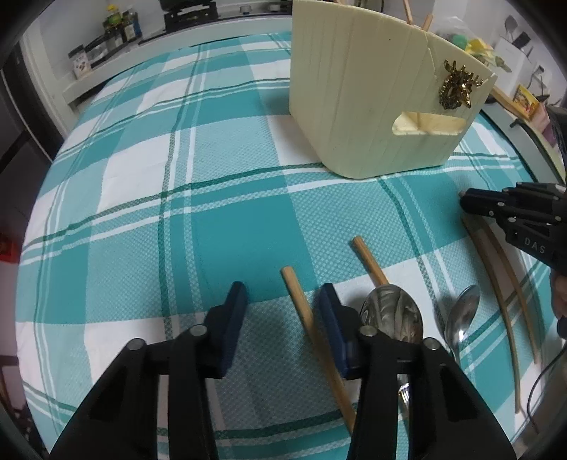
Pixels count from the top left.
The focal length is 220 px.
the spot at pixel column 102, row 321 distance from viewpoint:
4 inches
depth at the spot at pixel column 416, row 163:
6 inches
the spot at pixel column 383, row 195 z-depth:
6 inches
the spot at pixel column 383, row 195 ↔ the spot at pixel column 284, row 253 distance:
4 inches
